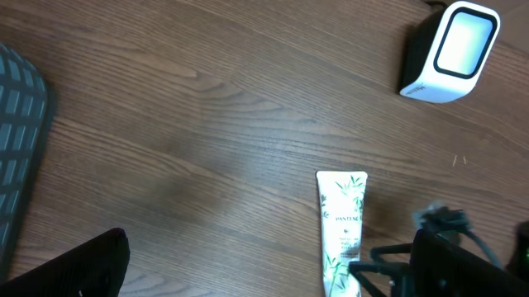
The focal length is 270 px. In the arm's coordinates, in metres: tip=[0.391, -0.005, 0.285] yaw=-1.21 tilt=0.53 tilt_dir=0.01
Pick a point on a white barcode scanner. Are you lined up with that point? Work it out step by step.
White barcode scanner: at (450, 41)
Where the gripper would land: (224, 180)
Offset right in the picture ~ 0.297 m
Offset up in the picture ~ 0.192 m
Picture right, in the arm's axes = (cos(yaw), sin(yaw)) = (cos(-1.21), sin(-1.21)) = (0.353, -0.936)
Picture up, in the arm's axes = (-sin(yaw), cos(yaw)) = (0.936, 0.353)
Move = offset right * picture right + offset up * picture up = 0.297 * (0.353, -0.936) + 0.192 * (0.936, 0.353) = (0.285, -0.210) m
New position = tip + move = (0.391, -0.005) + (0.285, -0.210) = (0.676, -0.215) m
Distance to move = sqrt(0.285**2 + (-0.210)**2) = 0.354 m
Lined up (within 0.02 m)? 0.354 >= 0.02, so no
